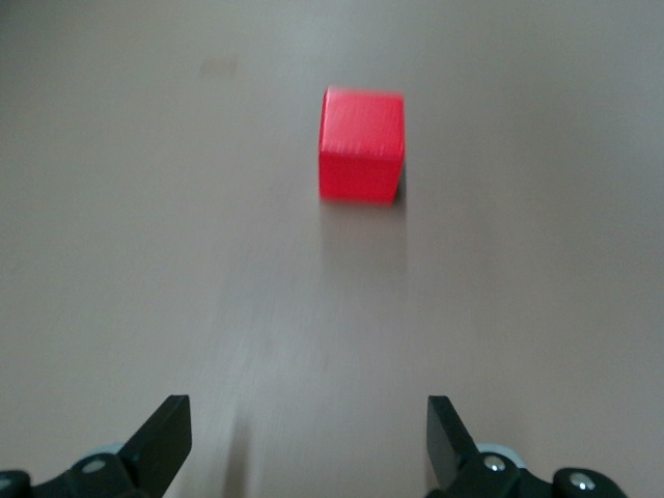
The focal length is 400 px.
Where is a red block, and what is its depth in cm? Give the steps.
Pixel: (361, 146)
Edges: (358, 202), (366, 90)
Span in the image = sqrt((366 - 358)^2 + (202 - 90)^2) = 112 px
Physical span ≈ 6.6 cm
Depth = focal length * physical span / span in the image = 400 * 6.6 / 112 = 23.6 cm
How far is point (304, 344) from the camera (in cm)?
21.2
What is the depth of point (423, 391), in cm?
20.1
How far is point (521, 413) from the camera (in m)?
0.198
